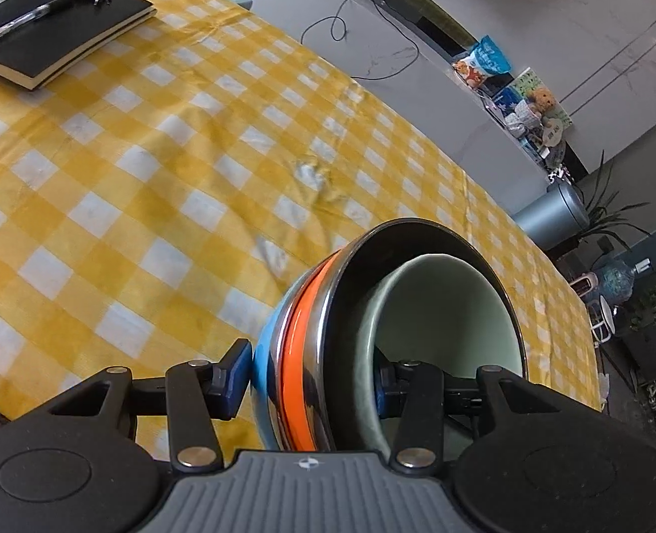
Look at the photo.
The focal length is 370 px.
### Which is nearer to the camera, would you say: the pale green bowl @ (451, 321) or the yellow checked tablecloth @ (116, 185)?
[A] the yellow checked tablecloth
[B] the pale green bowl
B

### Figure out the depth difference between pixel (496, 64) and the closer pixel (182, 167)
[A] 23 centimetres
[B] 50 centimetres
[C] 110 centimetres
C

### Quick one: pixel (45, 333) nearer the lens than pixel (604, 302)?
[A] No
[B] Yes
B

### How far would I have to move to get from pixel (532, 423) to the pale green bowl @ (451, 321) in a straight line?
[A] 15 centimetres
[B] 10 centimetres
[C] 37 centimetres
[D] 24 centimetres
B

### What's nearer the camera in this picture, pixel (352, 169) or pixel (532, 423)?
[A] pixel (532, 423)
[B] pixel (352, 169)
A

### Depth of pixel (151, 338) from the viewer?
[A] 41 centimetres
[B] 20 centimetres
B

